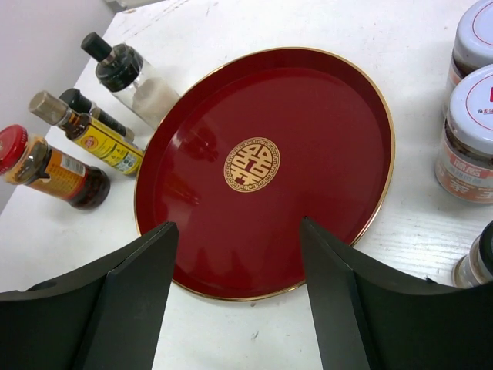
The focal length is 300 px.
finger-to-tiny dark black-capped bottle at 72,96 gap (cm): 35
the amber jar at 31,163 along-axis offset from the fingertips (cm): 16
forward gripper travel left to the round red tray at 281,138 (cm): 18
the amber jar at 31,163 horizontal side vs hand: left
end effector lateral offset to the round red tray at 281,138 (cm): 4 right
